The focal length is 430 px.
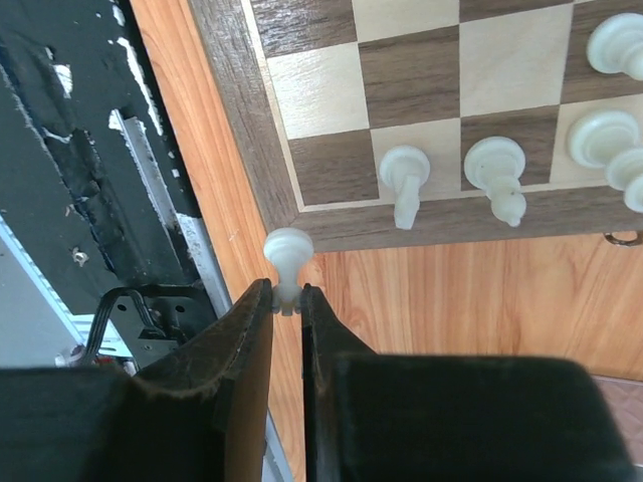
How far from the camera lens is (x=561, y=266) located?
0.213 meters

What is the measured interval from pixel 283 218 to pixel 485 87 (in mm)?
91

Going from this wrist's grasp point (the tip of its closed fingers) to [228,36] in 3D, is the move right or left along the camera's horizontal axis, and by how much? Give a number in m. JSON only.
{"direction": "left", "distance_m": 0.018}

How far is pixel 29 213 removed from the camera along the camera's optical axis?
0.760ft

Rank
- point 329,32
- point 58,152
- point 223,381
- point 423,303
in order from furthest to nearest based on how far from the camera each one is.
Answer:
point 423,303
point 58,152
point 329,32
point 223,381

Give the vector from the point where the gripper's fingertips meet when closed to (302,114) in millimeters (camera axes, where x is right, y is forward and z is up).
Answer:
(5, 5, 62)

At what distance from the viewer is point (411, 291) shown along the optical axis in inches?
9.32

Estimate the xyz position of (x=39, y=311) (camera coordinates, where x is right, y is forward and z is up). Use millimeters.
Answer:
(-197, 291, -49)

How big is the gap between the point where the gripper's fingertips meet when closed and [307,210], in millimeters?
44

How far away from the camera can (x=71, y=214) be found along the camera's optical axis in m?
0.228

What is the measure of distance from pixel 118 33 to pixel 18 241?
151 millimetres

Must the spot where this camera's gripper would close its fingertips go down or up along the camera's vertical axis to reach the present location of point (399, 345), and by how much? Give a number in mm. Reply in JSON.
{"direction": "down", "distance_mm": 47}

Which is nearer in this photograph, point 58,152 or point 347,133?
point 347,133

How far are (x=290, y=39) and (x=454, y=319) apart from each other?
175 millimetres

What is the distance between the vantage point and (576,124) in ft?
0.467

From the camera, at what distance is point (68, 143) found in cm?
20.3

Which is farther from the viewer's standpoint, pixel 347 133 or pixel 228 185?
pixel 228 185

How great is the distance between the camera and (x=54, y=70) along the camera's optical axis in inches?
7.15

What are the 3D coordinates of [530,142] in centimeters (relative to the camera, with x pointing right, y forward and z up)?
(7.2, 15.0, 3.4)

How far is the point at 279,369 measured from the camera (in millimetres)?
301

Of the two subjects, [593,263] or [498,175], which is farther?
[593,263]

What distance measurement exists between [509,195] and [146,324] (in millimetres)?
237

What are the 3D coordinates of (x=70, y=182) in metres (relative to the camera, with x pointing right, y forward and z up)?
(-0.129, 0.215, 0.030)

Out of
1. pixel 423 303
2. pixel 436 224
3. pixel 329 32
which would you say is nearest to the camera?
pixel 329 32

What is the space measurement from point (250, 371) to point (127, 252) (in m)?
0.187

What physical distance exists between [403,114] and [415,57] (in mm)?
19

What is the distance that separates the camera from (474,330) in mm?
249
